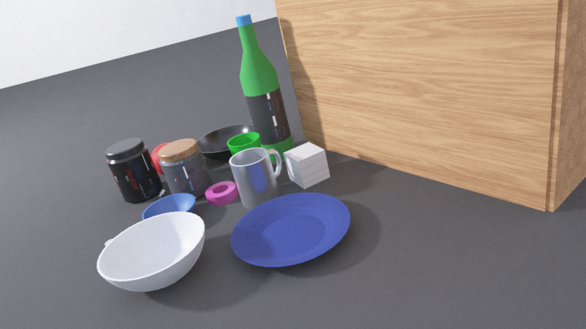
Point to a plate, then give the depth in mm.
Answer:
[290, 229], 653 mm

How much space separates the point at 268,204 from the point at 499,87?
390mm

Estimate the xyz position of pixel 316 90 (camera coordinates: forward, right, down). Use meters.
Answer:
(0.833, 0.047, -0.149)

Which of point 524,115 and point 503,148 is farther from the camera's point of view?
point 503,148

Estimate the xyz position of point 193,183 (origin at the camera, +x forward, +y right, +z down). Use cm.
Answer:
(79.9, -19.2, 3.7)

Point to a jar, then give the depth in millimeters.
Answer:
[185, 168], 783 millimeters

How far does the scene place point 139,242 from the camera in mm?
666

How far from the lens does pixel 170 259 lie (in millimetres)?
651

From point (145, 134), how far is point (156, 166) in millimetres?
402

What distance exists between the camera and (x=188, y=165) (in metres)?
0.783

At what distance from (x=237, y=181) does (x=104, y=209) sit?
1.096 feet

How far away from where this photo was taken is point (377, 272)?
53.3cm

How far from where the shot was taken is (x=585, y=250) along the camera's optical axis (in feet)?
1.608

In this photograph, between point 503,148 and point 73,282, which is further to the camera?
point 73,282

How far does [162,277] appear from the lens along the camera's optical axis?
550 mm

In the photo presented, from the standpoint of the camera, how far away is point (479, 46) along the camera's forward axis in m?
0.536

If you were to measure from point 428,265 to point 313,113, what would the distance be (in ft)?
1.445

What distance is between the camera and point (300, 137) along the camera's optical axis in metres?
0.988

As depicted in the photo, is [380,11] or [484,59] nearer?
[484,59]
